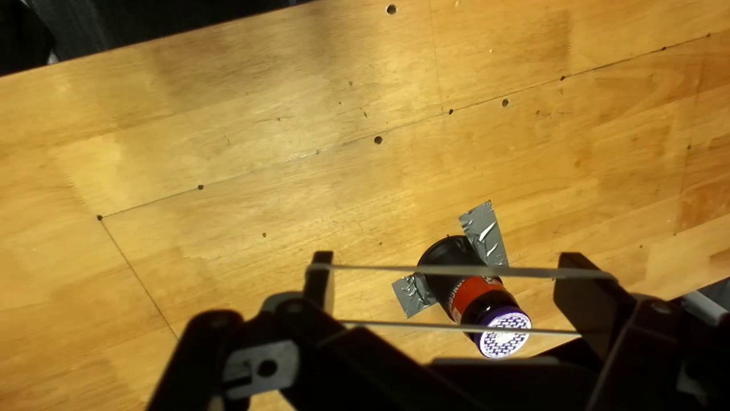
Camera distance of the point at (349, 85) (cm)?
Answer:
44.3 cm
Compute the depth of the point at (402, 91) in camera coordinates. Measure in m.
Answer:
0.461 m
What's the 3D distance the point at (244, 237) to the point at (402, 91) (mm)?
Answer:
246 mm
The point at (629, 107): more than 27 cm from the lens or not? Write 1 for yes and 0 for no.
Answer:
1
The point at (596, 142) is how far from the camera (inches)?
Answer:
21.9 in
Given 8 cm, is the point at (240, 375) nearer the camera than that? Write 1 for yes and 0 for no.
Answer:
0
